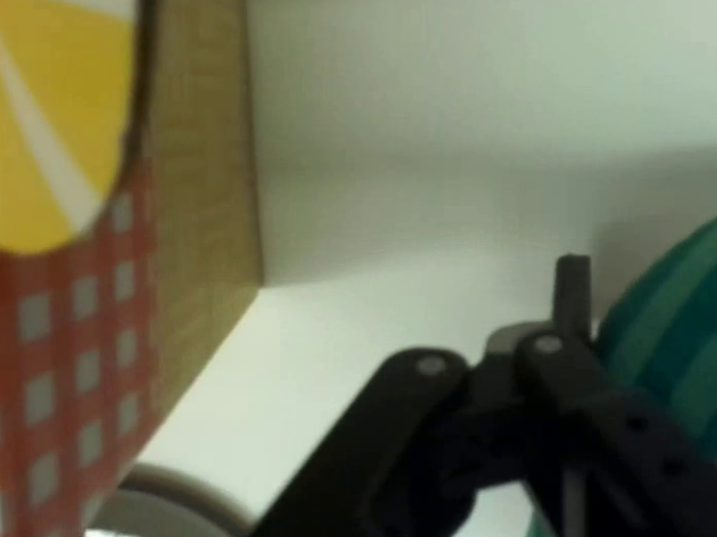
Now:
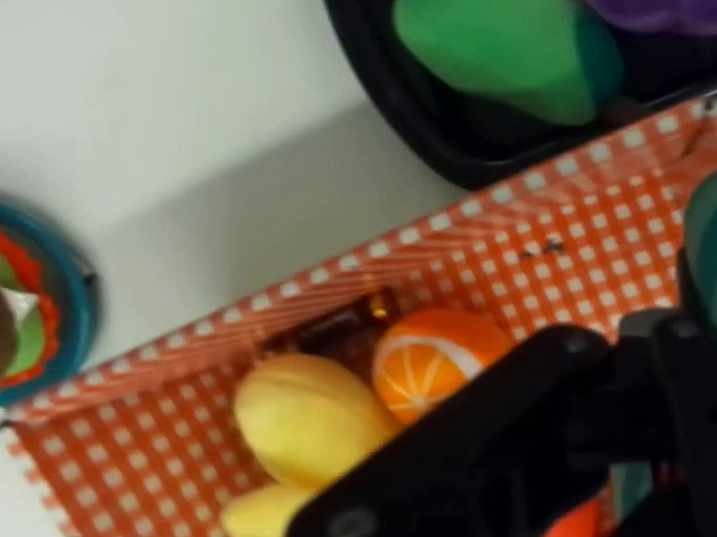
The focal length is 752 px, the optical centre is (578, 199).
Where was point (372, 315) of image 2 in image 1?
out of view
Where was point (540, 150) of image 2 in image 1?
out of view
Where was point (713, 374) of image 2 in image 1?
on the gripper
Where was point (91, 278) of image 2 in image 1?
out of view
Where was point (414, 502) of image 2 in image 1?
on the gripper
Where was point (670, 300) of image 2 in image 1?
on the gripper
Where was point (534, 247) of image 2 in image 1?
out of view
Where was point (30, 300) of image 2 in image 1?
out of view
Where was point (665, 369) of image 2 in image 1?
on the gripper
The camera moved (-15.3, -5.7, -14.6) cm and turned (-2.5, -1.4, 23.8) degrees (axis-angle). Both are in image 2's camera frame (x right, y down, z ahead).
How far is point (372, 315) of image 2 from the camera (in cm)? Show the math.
In image 1: out of view, so can't triangulate
Depth ≈ 32.8 cm
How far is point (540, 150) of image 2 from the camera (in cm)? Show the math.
In image 1: out of view, so can't triangulate
Depth ≈ 28.9 cm
